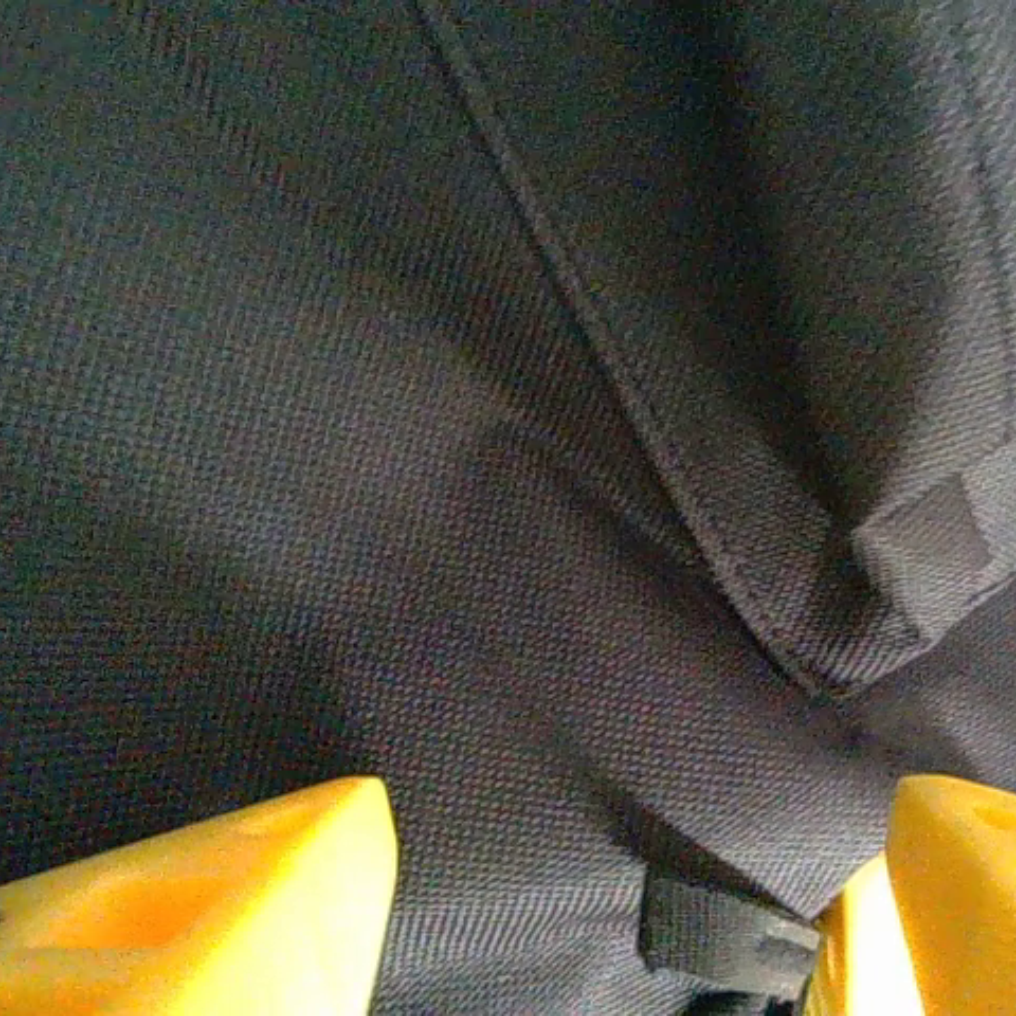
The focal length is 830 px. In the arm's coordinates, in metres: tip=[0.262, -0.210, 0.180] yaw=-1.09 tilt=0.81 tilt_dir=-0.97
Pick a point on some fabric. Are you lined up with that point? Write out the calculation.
Fabric: at (420, 382)
Going straight down, the gripper lands at: (592, 779)
Gap right in the image ~ 0.000 m
Gap up in the image ~ 0.044 m
Image right, in the arm's axes = (cos(yaw), sin(yaw)) = (cos(-1.09), sin(-1.09)) = (0.462, -0.887)
Image up, in the arm's axes = (-sin(yaw), cos(yaw)) = (0.887, 0.462)
Move = gap right * image right + gap up * image up = 0.000 * (0.462, -0.887) + 0.044 * (0.887, 0.462) = (0.039, 0.020) m
New position = tip + move = (0.262, -0.210) + (0.039, 0.020) = (0.301, -0.190) m
Distance to move = sqrt(0.039**2 + 0.020**2) = 0.044 m
Lined up (within 0.02 m)? 0.044 >= 0.02, so no
